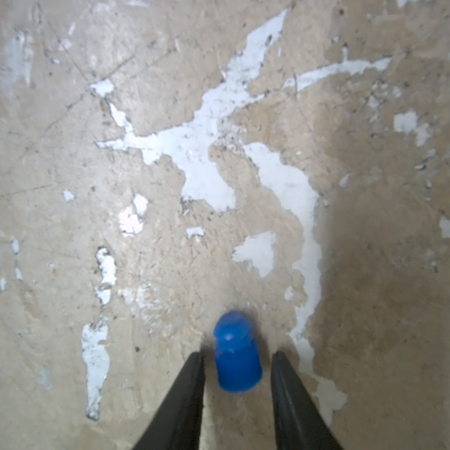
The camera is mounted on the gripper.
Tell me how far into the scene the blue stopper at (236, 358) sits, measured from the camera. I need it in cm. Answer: The camera is 9 centimetres from the blue stopper at (236, 358).
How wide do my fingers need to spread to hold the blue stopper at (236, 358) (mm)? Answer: The blue stopper at (236, 358): about 15 millimetres.
